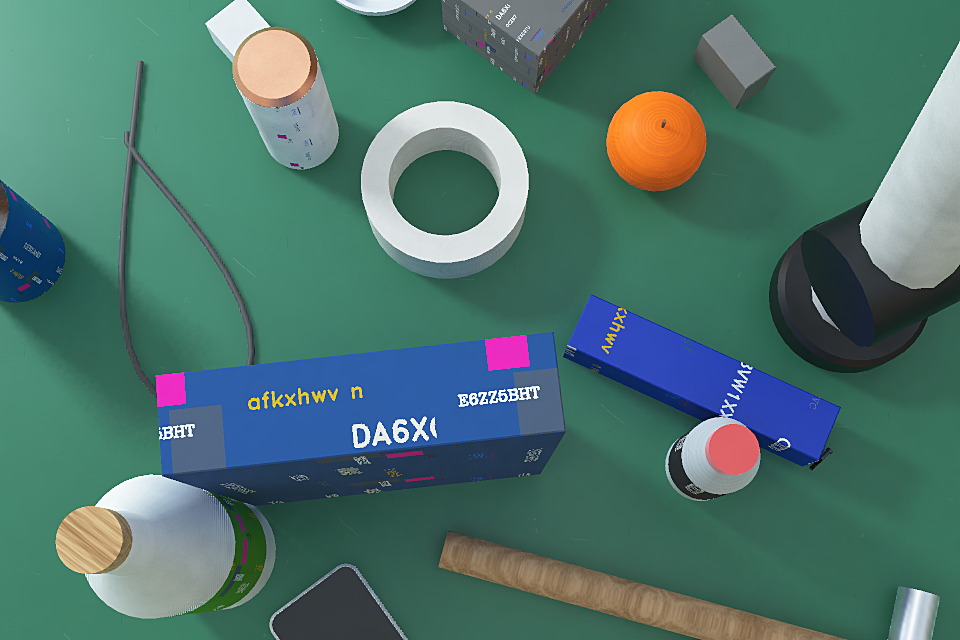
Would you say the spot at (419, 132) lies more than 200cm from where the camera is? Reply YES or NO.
NO

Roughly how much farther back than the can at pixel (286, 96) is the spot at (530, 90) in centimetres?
approx. 13.9cm

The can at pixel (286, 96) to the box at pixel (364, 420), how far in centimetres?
approx. 26.1cm

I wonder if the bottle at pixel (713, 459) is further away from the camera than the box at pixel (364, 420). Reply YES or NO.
YES

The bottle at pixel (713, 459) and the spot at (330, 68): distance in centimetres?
approx. 40.3cm

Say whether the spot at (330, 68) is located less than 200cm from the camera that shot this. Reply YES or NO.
YES

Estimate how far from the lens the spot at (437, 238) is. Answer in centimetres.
approx. 87.3cm

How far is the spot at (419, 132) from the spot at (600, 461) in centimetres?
approx. 25.6cm

